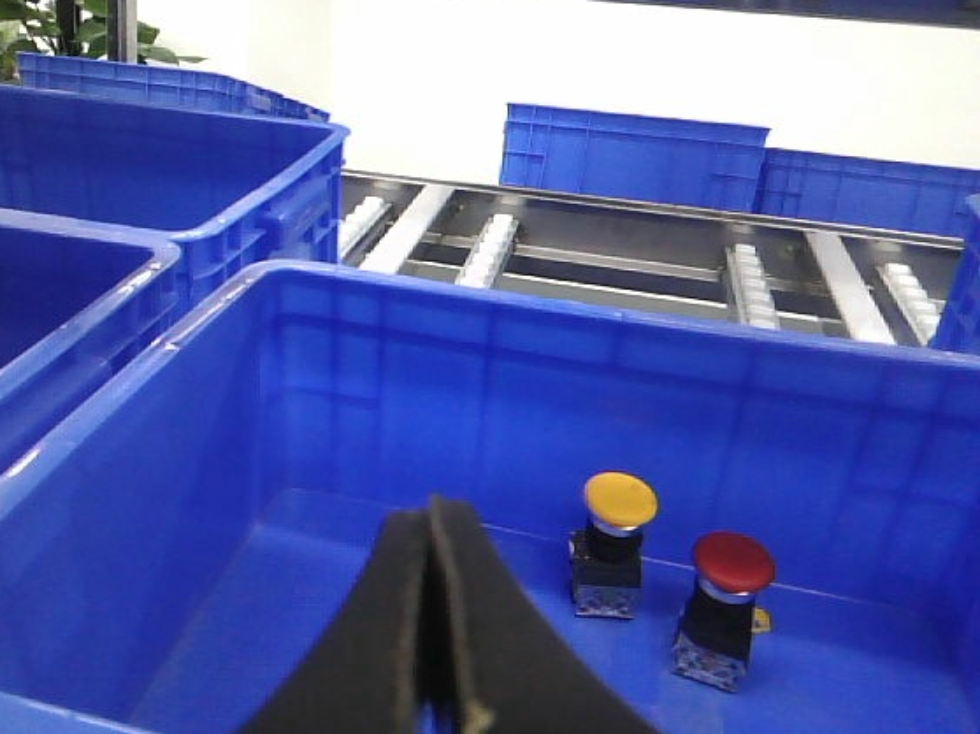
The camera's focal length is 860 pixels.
- Check which of the roller conveyor and the red-capped button seen at x=726, y=608 is farther from the camera. Reply in plain English.
- Of the roller conveyor and the red-capped button seen at x=726, y=608, the more remote from the camera is the roller conveyor.
- Can you estimate how long the red-capped button seen at x=726, y=608 is, in centimeters? Reply in plain English.
- Judging from the image, the red-capped button seen at x=726, y=608 is about 7.6 centimeters long.
- distance from camera to the yellow-capped button seen at x=615, y=541, in centimeters? Reply in plain English.
- From the lens, the yellow-capped button seen at x=615, y=541 is about 42.8 centimeters away.
- Roughly how far is the roller conveyor seen at x=629, y=257 from the yellow-capped button seen at x=615, y=541 in the actual scene, in centimeters? Reply in plain English.
- Measured in 3D, the distance from the roller conveyor to the yellow-capped button seen at x=615, y=541 is 60.1 centimeters.
